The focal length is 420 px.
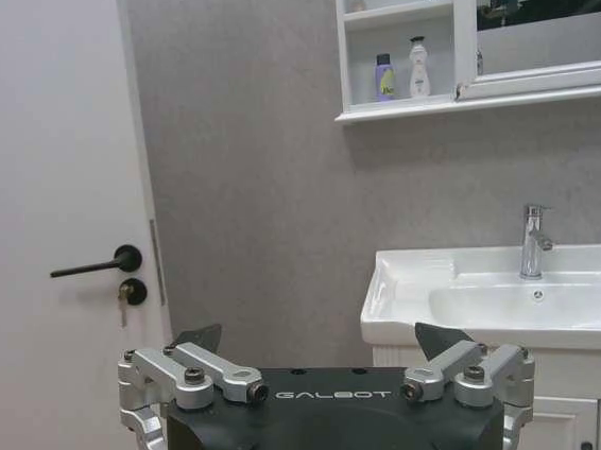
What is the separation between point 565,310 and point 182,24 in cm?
130.4

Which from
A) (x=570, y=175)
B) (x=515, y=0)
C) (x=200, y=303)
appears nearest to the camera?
(x=515, y=0)

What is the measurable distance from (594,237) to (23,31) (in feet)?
4.377

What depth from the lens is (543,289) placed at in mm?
1005

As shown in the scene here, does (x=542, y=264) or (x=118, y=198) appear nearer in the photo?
(x=118, y=198)

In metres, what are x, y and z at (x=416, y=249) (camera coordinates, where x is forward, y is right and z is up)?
(1.179, 0.330, -0.071)

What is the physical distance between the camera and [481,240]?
3.727 ft

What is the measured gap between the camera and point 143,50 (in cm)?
129.2

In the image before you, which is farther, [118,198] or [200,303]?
[200,303]

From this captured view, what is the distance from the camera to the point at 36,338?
0.794 m

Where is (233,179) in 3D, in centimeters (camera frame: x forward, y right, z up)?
(128.9, -20.9, 14.0)

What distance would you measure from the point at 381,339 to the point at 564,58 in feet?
2.563

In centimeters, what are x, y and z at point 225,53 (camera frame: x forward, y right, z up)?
(123.1, -22.1, 50.6)

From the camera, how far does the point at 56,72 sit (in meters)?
0.714

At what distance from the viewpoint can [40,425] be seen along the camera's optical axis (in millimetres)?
825

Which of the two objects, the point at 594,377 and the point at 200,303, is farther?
the point at 200,303

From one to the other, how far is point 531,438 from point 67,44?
3.498 feet

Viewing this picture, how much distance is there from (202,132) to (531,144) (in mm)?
929

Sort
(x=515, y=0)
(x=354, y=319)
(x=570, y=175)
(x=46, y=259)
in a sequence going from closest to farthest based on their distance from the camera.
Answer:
(x=46, y=259), (x=515, y=0), (x=570, y=175), (x=354, y=319)

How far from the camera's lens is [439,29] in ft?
3.547

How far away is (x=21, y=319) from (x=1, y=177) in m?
0.274

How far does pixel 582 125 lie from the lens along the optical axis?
1034mm

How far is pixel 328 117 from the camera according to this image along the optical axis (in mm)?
1187
